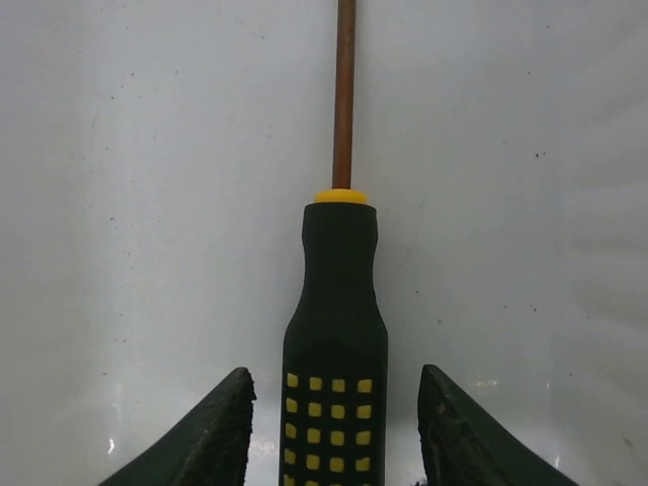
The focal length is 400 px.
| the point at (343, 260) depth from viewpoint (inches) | 3.5 |
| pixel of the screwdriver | (336, 314) |
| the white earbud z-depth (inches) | Not in this picture. |
